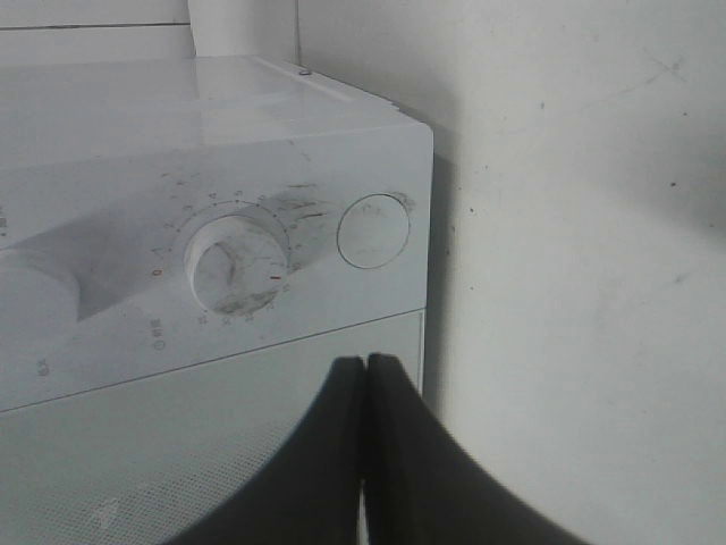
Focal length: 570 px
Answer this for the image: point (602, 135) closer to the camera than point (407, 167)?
yes
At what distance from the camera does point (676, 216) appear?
approx. 6.4 inches
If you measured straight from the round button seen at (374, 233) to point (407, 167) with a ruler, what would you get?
approx. 1.3 inches
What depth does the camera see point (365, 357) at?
approx. 11.0 inches
